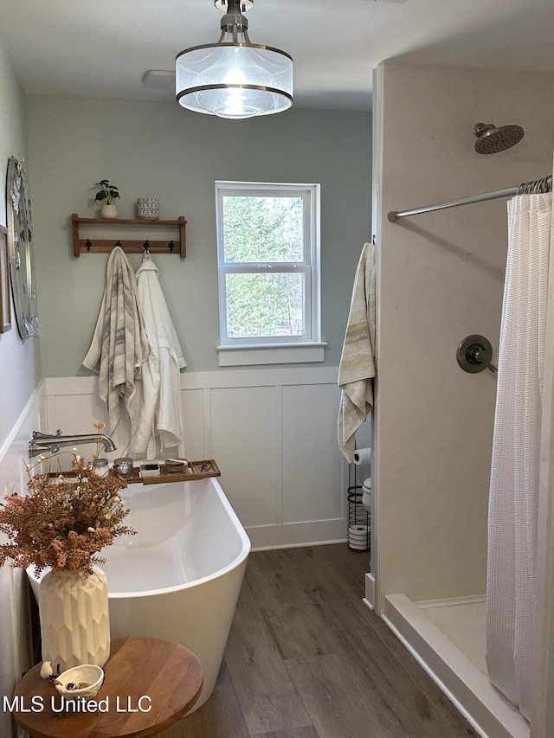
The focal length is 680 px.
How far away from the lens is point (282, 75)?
2.02 meters

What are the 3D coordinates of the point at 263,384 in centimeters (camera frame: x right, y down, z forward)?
(-8, 9, 386)

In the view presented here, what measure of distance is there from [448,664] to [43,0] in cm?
274

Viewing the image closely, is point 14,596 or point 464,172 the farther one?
point 464,172

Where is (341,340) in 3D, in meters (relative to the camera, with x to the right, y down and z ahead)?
(0.37, -0.17, 3.96)

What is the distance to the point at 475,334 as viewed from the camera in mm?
3111

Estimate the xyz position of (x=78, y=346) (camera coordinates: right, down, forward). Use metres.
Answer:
(-1.04, -0.12, 3.59)

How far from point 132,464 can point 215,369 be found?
68cm

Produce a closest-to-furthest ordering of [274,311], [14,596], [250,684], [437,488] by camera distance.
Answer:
[14,596]
[250,684]
[437,488]
[274,311]

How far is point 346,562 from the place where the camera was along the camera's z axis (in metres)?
3.76

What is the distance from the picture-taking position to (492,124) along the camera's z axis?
3002mm

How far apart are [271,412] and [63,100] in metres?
1.96

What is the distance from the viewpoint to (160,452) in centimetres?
371

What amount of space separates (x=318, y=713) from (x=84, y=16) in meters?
2.62

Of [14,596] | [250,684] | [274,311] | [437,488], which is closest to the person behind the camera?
[14,596]

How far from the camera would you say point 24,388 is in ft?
8.86

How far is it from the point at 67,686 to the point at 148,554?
1810 millimetres

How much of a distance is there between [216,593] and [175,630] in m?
0.18

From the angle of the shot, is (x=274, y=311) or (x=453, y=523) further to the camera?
(x=274, y=311)

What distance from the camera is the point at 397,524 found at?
3115 millimetres

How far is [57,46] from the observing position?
272cm

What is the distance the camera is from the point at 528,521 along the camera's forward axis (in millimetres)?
2113

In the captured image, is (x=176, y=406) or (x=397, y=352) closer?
(x=397, y=352)
